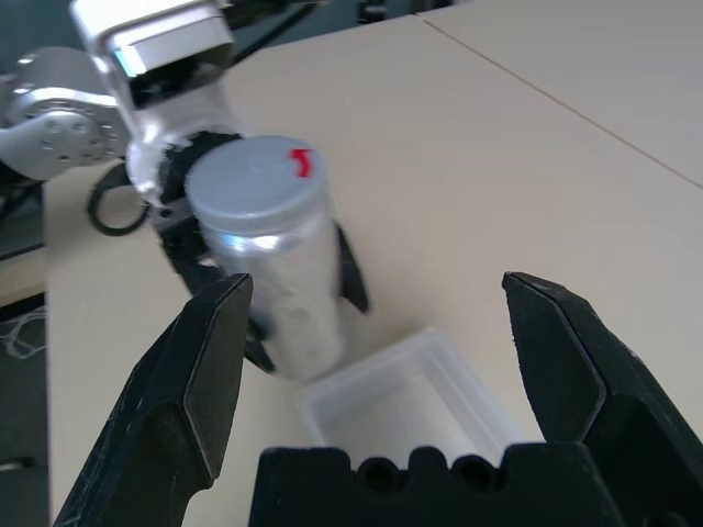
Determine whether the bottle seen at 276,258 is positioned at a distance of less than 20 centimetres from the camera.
Yes.
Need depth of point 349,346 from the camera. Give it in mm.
298 millimetres.
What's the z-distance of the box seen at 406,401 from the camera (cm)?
26.4 centimetres.
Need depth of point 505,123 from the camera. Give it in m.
0.504 metres.
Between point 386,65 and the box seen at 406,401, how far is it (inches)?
21.0 inches.
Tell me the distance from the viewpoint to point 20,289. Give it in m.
1.112 metres.
